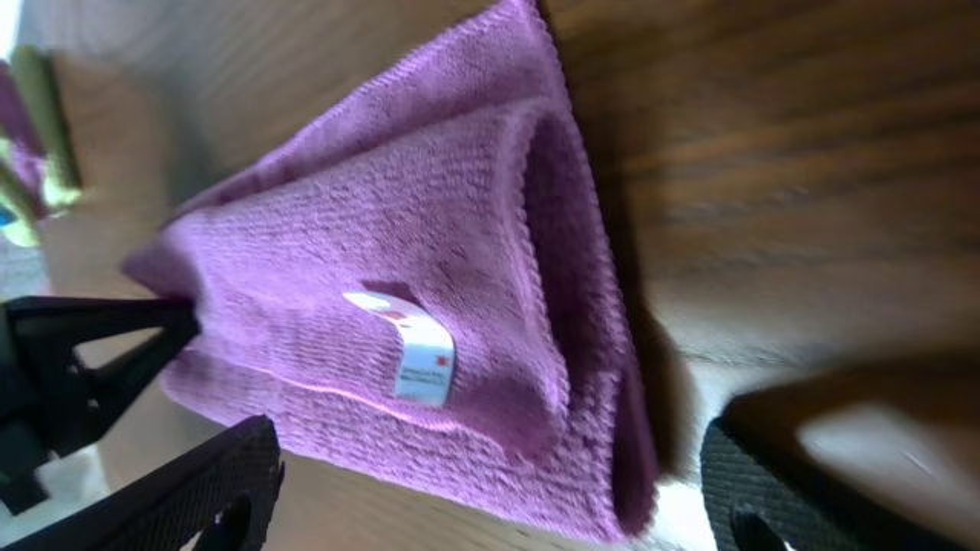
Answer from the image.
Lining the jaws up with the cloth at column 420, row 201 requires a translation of 1.4 cm left and 4.1 cm up.
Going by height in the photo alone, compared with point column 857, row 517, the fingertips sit higher.
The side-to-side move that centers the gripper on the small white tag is 1.6 cm left.
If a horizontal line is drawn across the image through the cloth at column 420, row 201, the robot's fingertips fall below it.
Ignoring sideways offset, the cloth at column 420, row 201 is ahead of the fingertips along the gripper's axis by 3.1 cm.
